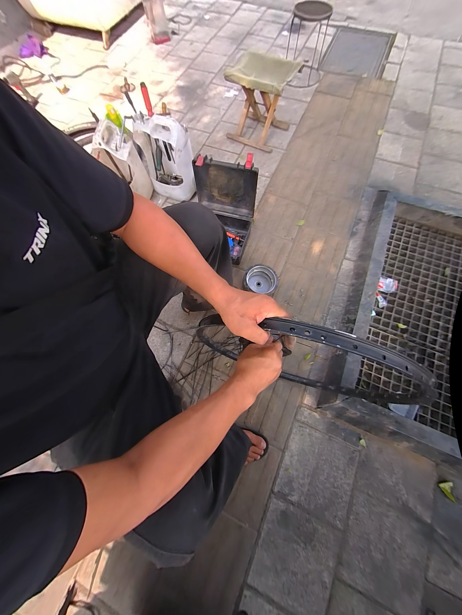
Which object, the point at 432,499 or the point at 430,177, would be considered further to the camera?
the point at 430,177

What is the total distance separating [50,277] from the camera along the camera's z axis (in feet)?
0.650

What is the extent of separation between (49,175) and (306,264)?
0.928 metres

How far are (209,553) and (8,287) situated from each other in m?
0.934

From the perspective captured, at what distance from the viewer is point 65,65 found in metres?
1.568

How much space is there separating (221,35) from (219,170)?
6.082 ft

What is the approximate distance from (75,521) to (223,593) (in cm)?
72.1

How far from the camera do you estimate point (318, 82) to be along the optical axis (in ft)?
4.478

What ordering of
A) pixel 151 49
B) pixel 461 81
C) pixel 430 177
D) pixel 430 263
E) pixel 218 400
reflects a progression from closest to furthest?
pixel 218 400
pixel 430 263
pixel 430 177
pixel 461 81
pixel 151 49

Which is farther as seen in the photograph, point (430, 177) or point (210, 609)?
point (430, 177)

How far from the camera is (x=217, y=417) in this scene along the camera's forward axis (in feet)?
1.084

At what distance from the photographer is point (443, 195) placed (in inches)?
40.00

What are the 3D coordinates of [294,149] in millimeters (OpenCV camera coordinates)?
(380, -951, 1189)

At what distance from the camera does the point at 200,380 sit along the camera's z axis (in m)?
0.813

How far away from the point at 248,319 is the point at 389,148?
5.014 ft

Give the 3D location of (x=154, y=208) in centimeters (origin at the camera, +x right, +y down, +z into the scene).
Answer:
(-13.0, -16.9, 33.8)

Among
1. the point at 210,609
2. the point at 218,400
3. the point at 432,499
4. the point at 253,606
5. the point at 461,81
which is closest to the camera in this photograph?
the point at 218,400

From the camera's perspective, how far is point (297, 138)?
1.216 meters

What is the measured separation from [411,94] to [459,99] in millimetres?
274

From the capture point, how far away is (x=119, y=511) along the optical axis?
8.50 inches

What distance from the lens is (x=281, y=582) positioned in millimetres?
599

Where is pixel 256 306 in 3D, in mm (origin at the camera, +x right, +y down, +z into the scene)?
(40, -1, 319)

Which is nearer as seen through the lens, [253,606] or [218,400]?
[218,400]
